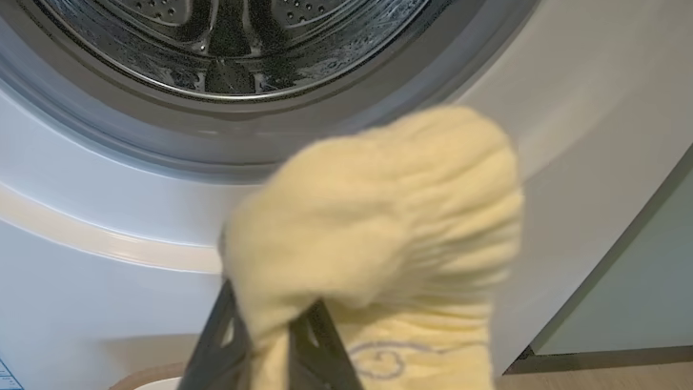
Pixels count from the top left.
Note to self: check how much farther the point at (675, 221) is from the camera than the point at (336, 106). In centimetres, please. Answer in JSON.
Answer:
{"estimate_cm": 8.4}
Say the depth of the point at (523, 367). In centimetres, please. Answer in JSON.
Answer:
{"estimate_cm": 58.8}
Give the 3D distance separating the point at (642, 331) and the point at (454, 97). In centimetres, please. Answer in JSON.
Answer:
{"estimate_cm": 37.4}
